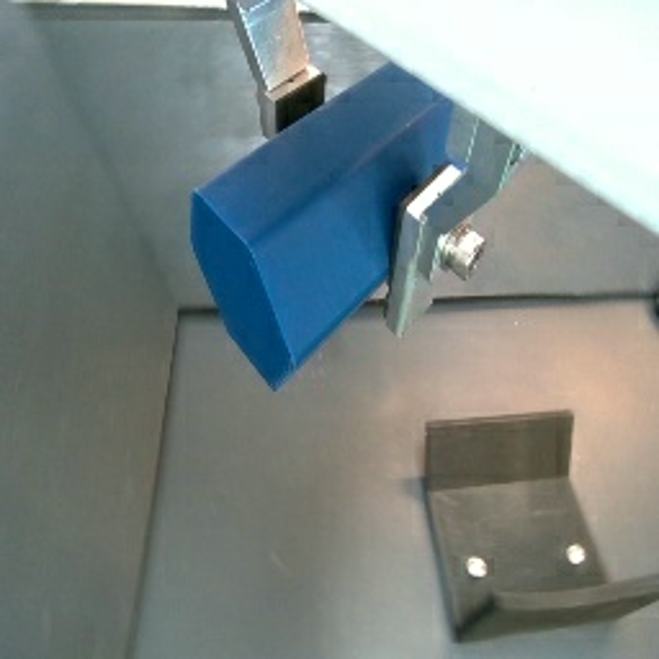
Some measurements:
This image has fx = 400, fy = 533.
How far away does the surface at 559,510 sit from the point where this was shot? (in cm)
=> Approx. 30.6cm.
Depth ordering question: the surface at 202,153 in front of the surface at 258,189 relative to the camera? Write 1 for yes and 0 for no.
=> 0
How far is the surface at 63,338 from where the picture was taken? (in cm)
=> Approx. 27.2cm.
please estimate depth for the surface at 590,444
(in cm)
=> Approx. 34.5cm.
